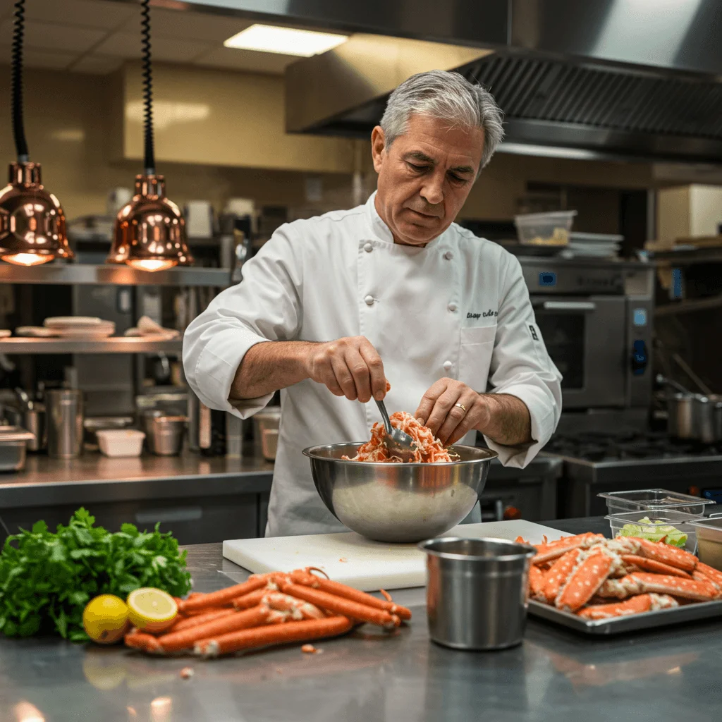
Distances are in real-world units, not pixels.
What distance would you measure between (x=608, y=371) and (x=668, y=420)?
1.13 ft

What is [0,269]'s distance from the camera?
325 centimetres

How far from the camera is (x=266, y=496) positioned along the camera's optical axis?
10.8 feet

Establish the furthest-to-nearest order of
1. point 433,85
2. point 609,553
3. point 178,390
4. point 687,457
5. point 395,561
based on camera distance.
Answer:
point 178,390
point 687,457
point 433,85
point 395,561
point 609,553

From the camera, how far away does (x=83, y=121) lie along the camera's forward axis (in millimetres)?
7469

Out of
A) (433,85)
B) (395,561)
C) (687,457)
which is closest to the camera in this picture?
(395,561)

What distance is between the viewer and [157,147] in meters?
7.03

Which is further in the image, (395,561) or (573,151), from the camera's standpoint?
(573,151)

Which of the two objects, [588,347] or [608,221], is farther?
[608,221]

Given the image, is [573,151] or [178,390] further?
[178,390]

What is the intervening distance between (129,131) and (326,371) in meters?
5.71

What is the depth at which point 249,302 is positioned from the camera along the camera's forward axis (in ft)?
6.88

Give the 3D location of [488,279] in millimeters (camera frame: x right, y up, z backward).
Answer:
(308, 197, -2295)

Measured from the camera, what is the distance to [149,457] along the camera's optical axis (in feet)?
11.7

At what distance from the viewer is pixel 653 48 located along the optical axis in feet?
10.1

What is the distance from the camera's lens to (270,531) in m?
2.19

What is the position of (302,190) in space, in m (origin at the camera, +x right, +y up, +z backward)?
(-0.50, 1.46, -8.07)

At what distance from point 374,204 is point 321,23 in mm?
768

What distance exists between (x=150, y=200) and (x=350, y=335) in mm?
939

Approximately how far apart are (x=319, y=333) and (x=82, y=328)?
1631 millimetres

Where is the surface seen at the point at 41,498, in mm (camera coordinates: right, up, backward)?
(-1002, -430, -2971)

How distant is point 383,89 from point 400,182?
1455mm

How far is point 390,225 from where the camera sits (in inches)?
86.7
